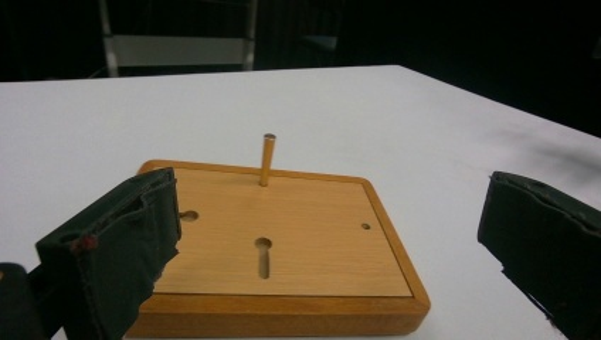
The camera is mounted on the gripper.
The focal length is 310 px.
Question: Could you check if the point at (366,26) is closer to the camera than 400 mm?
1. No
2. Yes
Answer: 1

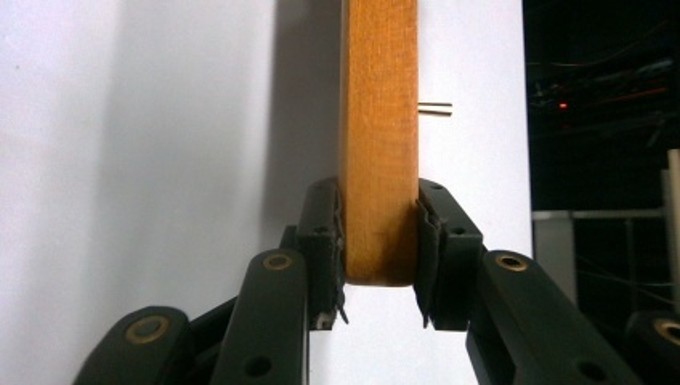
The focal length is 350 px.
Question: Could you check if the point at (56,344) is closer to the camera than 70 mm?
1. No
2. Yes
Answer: 1

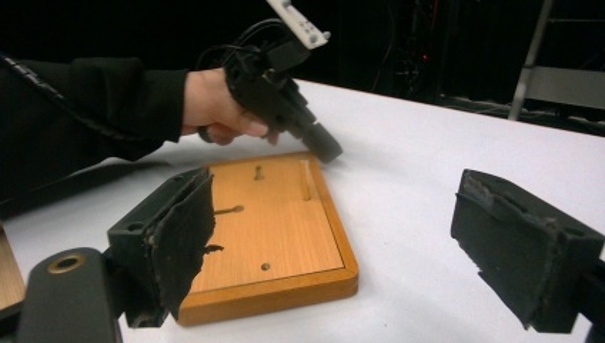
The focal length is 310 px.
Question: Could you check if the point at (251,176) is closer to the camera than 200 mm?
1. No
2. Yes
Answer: 1

